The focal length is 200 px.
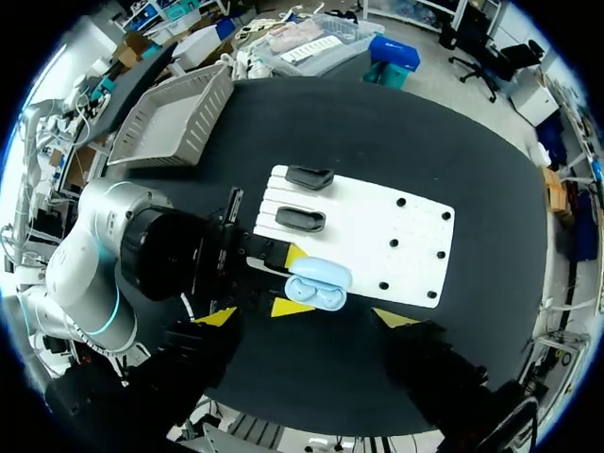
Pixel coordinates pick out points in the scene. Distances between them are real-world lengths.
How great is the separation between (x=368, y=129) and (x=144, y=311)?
1.950 ft

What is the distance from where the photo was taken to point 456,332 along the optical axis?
0.235 m

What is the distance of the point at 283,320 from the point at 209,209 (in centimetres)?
22.2

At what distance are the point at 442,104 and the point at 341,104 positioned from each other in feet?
4.999

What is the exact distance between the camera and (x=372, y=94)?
301 mm

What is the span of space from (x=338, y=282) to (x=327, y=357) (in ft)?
0.648

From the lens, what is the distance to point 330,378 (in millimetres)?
259

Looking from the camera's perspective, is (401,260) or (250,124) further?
(250,124)

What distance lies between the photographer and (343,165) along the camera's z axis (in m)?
0.292

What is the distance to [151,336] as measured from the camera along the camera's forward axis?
1.026 feet

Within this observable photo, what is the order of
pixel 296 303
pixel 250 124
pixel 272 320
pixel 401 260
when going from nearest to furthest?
pixel 296 303 → pixel 401 260 → pixel 272 320 → pixel 250 124

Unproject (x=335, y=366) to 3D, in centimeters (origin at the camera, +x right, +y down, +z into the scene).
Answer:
(4.6, 20.2, 26.0)

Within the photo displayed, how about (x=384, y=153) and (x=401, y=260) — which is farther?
(x=384, y=153)

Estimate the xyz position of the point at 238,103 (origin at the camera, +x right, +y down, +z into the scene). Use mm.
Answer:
(-146, -289, 341)

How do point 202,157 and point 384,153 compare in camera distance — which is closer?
point 384,153

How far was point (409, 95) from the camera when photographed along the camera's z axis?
0.291m

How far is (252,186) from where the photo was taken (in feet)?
1.013

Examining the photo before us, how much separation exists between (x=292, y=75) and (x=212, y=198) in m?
0.467

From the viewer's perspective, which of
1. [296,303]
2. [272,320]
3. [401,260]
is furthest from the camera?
[272,320]

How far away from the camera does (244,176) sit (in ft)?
1.028

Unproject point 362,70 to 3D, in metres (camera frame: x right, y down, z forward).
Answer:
(0.218, -0.642, 0.542)

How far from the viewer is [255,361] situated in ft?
0.909

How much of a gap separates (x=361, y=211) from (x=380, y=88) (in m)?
0.279
